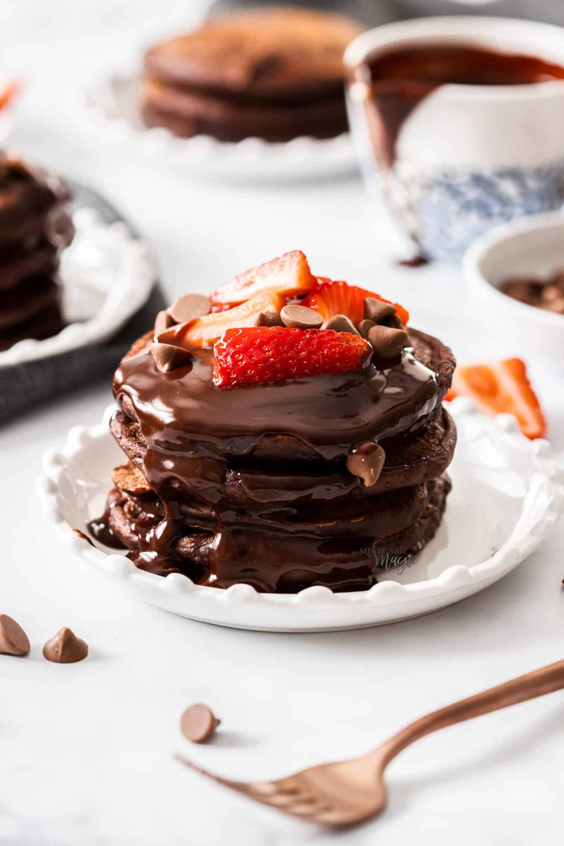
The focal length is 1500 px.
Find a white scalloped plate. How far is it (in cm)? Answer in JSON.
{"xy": [207, 149], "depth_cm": 63.8}
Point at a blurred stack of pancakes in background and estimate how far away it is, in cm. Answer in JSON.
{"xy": [252, 76], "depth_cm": 65.7}
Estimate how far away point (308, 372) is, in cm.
34.9
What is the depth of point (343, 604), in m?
0.34
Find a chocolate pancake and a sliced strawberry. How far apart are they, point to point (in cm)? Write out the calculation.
Chocolate pancake: at (280, 465), depth ≈ 34.9 cm
Sliced strawberry: at (284, 354), depth ≈ 34.6 cm
Difference in the image plane ≈ 2.6 cm
Depth difference = 34.9 − 34.6 = 0.3 cm
Straight-line distance = √(difference in the image plane² + depth difference²) = √(2.6² + 0.3²) = 2.6 cm
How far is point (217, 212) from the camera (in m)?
0.63
